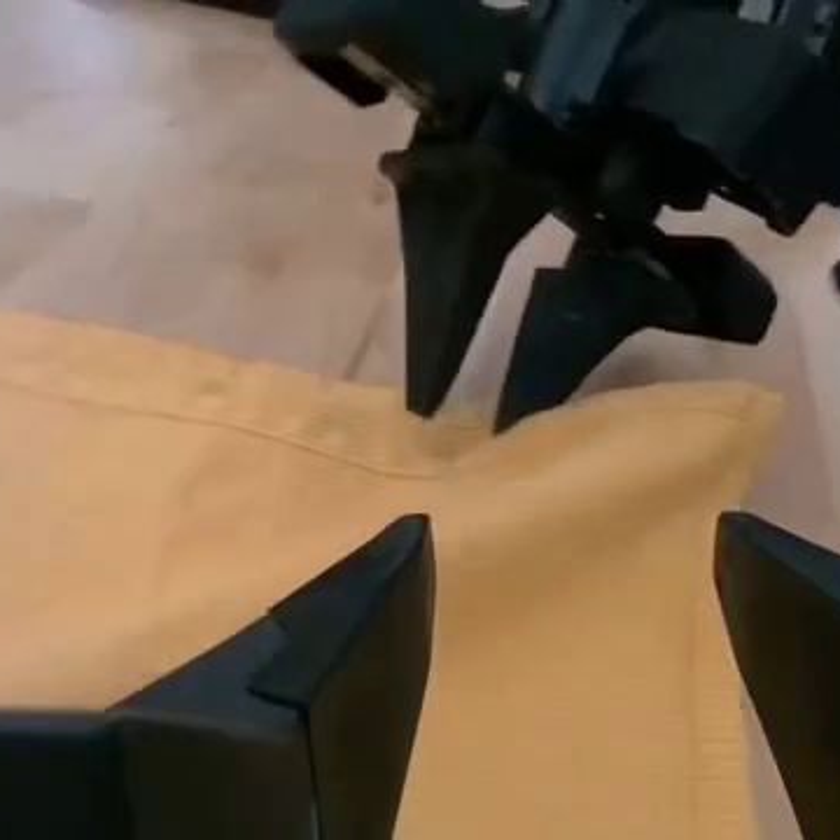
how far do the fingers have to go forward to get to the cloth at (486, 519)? 10.4 cm
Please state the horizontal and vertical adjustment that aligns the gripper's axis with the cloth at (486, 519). 1.5 cm to the left, 4.6 cm down
